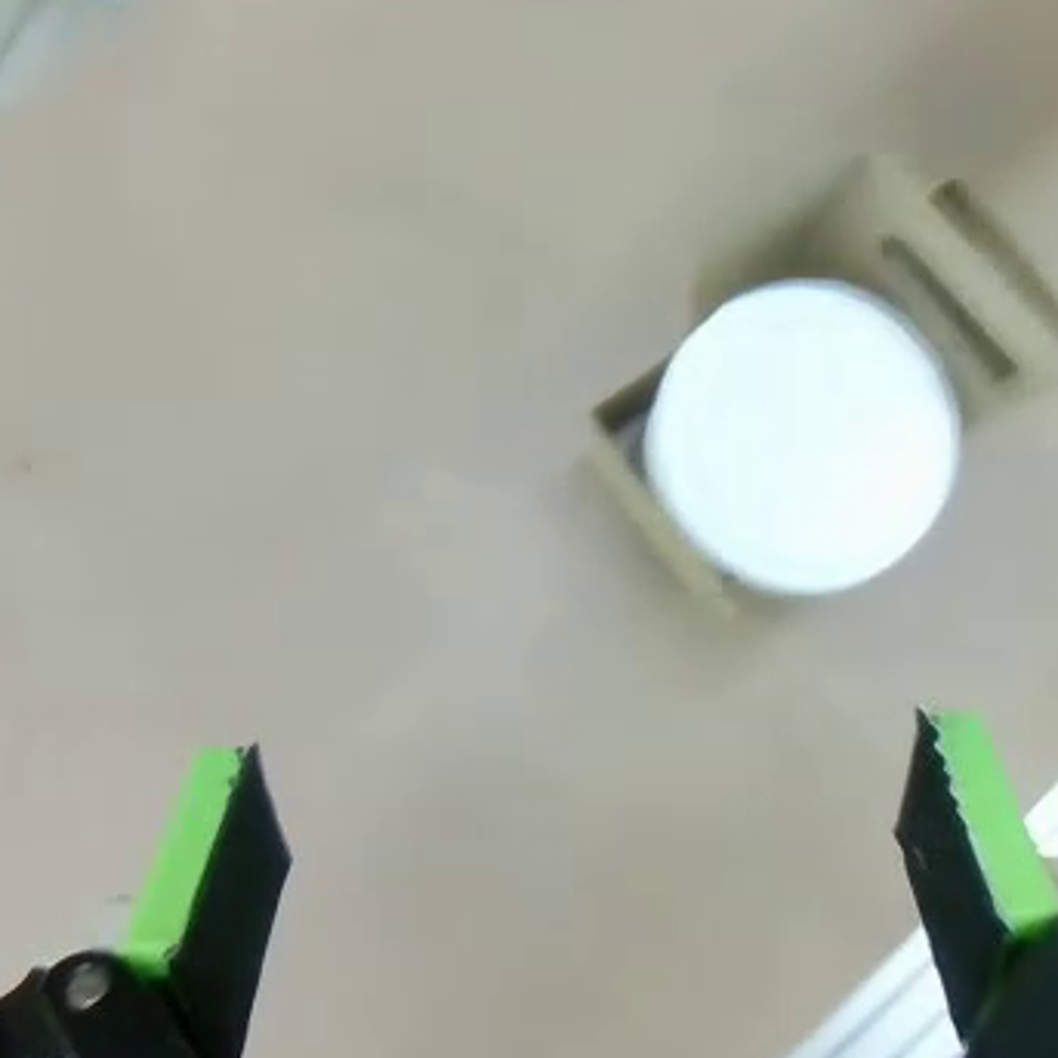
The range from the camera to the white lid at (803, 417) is 31.4 centimetres.
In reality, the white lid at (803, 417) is 8.8 centimetres wide.
